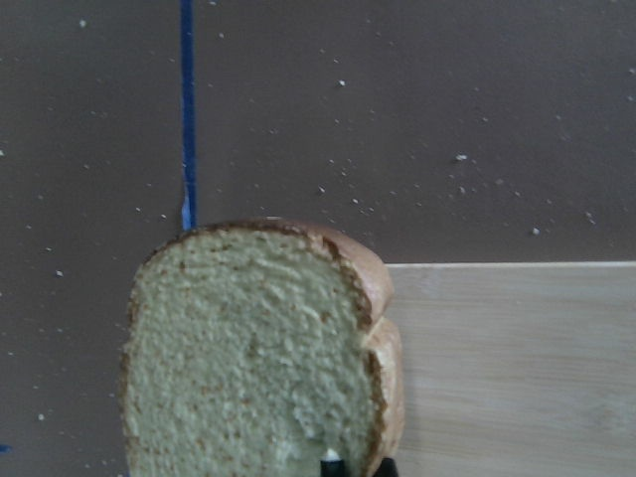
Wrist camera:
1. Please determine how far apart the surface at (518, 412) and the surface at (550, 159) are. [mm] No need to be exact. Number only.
121
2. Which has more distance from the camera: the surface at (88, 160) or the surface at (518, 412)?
surface at (88, 160)
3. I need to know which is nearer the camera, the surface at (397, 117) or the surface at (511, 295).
surface at (511, 295)
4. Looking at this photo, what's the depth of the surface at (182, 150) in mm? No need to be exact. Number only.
300
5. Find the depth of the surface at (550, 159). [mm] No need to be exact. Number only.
225
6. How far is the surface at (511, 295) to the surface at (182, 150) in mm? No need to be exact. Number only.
215
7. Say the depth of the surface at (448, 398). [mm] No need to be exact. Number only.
219
